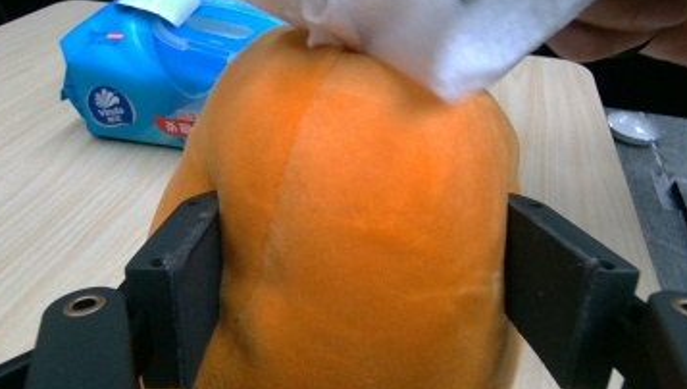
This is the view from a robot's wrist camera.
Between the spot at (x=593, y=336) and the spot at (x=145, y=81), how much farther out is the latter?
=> 17 cm
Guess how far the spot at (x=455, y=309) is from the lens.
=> 8 cm
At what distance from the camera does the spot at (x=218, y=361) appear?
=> 8 cm
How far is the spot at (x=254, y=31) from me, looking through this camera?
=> 27 cm
